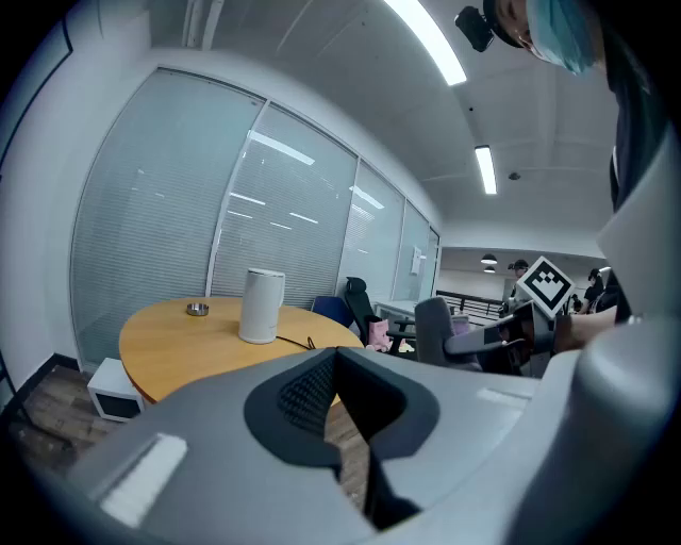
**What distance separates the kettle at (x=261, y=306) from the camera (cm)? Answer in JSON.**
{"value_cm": 50.8}

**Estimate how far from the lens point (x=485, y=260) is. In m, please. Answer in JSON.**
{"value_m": 3.990}

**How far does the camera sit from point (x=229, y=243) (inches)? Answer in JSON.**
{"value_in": 37.5}

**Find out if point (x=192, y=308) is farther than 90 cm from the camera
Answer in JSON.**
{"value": false}

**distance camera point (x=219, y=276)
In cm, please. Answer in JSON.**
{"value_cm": 93.2}

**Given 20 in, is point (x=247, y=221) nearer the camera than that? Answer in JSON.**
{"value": false}

